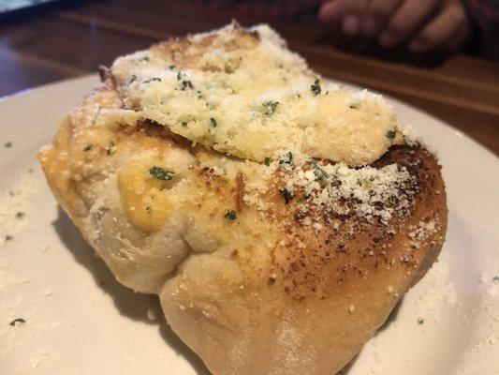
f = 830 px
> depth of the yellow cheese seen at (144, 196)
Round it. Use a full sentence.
The estimated depth of the yellow cheese seen at (144, 196) from the camera is 20 centimeters.
